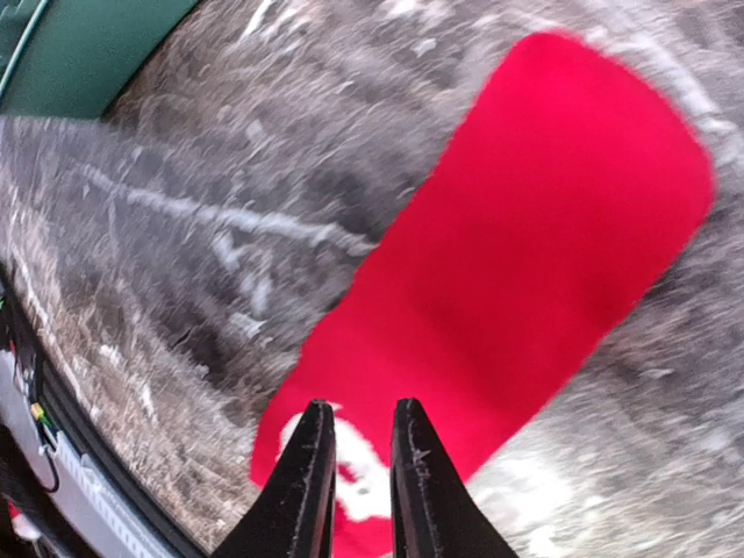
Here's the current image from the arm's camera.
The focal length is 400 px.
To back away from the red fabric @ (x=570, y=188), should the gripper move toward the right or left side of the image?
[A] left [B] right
[A]

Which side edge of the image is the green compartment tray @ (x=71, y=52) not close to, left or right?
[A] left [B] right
[B]

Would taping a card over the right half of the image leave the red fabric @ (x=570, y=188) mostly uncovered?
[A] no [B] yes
[A]

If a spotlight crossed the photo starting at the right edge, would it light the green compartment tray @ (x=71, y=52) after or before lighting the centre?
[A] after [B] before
[A]

